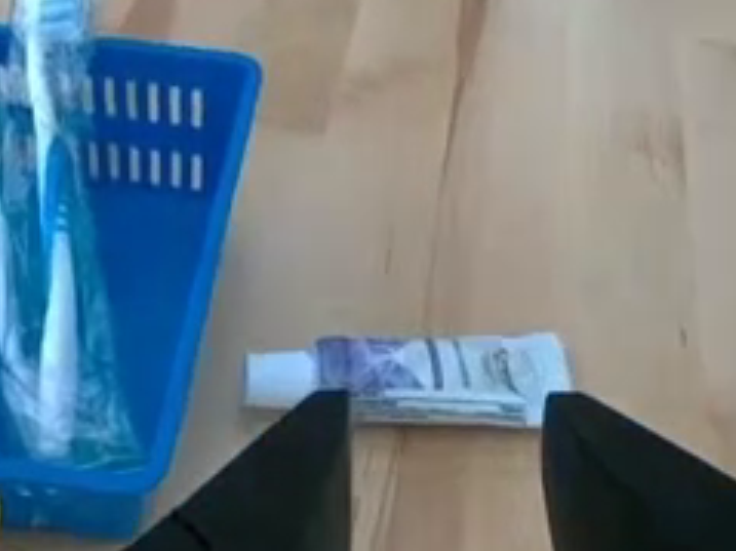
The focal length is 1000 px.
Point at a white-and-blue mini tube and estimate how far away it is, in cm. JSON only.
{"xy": [401, 370], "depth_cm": 28.8}
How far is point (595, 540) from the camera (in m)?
0.088
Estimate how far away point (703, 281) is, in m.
0.347
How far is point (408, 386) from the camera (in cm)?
28.6
